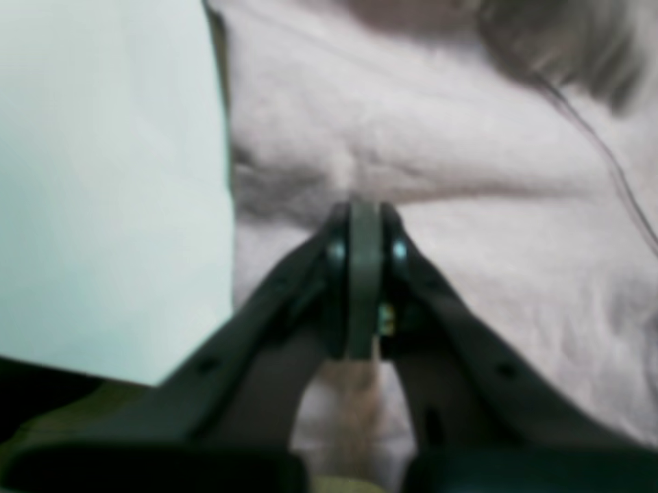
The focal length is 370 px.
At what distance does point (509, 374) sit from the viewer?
0.060 meters

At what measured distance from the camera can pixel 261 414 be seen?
0.070 metres

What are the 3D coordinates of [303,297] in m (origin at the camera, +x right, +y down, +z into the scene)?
(-0.005, 0.012, 0.085)

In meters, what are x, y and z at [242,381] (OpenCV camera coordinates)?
(-0.014, 0.022, 0.061)

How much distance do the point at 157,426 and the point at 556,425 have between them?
56 millimetres

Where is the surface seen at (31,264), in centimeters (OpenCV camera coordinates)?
(-8.3, 0.5, 11.0)

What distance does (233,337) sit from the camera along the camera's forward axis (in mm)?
71

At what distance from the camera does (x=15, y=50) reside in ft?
0.323

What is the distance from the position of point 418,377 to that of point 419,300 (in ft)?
0.062

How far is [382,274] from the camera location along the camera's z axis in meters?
0.096

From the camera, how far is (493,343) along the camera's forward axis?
0.067m

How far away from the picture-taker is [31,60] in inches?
3.92

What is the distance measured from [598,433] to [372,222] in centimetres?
6.9

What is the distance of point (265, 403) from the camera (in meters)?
0.071

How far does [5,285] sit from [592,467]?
0.138 meters

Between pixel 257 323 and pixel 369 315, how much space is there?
35 millimetres

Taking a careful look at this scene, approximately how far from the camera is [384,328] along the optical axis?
10.0 centimetres
